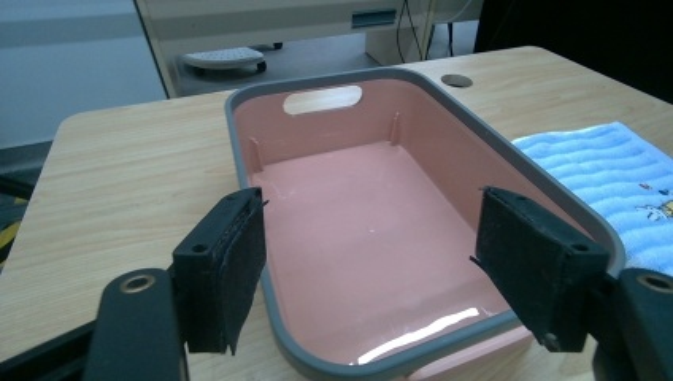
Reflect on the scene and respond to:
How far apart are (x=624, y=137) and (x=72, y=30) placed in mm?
1432

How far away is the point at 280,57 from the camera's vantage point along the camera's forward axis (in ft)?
6.649

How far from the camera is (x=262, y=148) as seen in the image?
35.3 cm

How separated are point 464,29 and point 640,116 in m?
1.904

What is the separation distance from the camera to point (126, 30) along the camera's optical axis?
114.7 cm

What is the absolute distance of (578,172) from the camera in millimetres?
346

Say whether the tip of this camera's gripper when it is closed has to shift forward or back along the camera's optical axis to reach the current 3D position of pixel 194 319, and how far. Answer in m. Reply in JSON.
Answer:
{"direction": "back", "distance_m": 0.045}

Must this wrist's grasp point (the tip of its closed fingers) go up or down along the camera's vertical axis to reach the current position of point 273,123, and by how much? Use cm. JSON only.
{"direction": "up", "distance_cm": 7.5}

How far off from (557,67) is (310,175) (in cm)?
50.8

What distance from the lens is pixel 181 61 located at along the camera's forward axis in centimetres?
192.8

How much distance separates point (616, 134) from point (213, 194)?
453 millimetres

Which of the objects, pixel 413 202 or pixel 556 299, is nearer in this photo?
pixel 556 299

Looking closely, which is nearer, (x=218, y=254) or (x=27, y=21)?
(x=218, y=254)

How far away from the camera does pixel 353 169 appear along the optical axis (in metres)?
0.364

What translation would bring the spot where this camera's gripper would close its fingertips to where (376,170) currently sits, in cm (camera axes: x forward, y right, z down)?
(25.0, 3.3, -2.9)

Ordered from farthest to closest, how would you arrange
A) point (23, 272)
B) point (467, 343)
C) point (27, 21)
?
point (27, 21) > point (23, 272) > point (467, 343)

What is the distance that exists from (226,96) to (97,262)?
289 mm

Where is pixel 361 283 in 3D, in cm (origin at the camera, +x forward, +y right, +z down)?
(26.4, 1.9, 7.1)

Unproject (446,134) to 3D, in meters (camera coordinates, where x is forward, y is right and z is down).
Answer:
(0.316, 0.101, -0.052)

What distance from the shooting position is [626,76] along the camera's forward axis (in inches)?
40.02

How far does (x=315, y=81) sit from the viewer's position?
0.335 metres

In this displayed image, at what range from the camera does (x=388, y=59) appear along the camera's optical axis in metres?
1.905

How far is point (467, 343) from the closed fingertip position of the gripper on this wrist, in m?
0.094

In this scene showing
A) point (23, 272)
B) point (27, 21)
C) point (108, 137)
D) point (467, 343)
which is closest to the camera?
point (467, 343)

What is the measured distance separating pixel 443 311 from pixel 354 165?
0.577ft

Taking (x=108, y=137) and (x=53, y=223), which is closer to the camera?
(x=53, y=223)

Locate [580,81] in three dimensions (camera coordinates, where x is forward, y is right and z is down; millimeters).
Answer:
(546, 389, -174)
